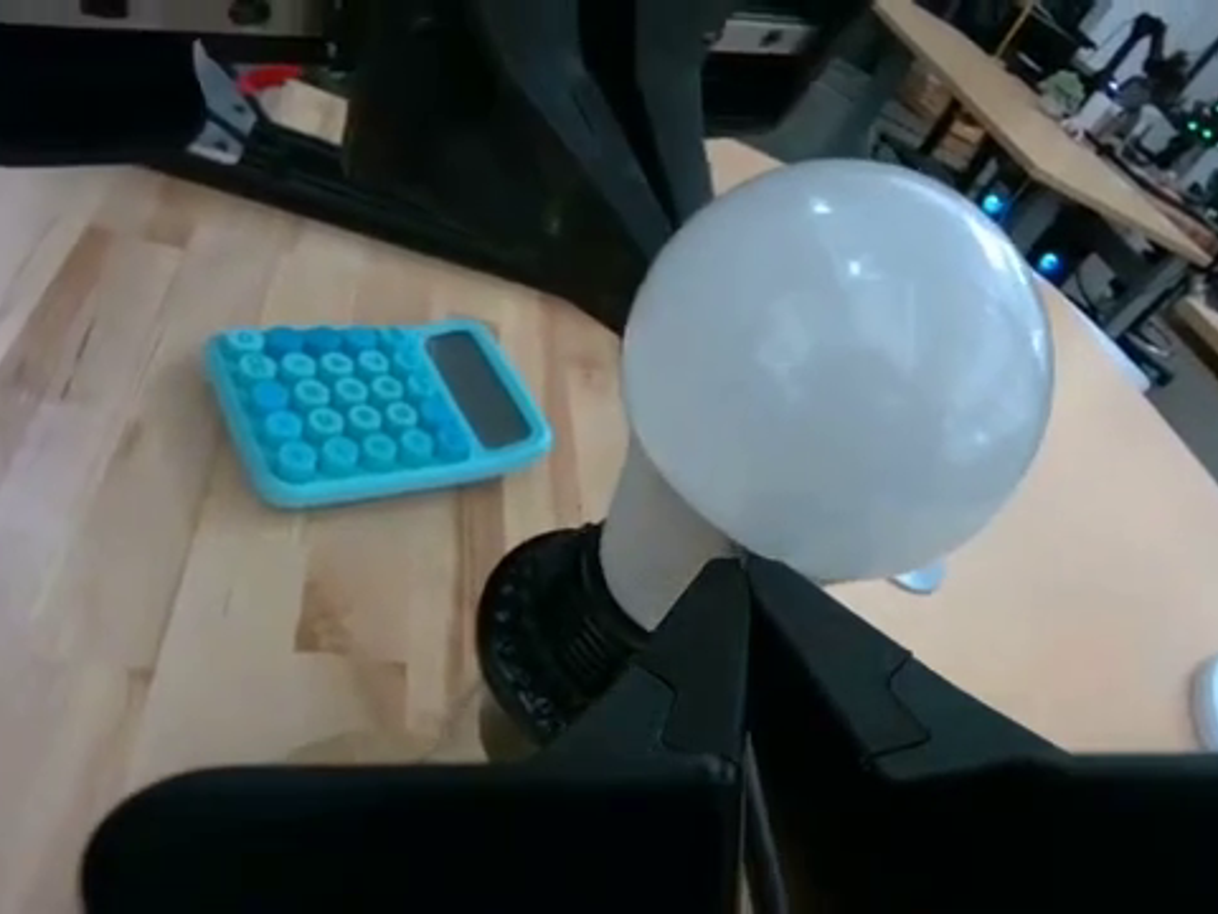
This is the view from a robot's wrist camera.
From end to end, how long is the blue calculator? In cm, please. Roughly is fine.
16
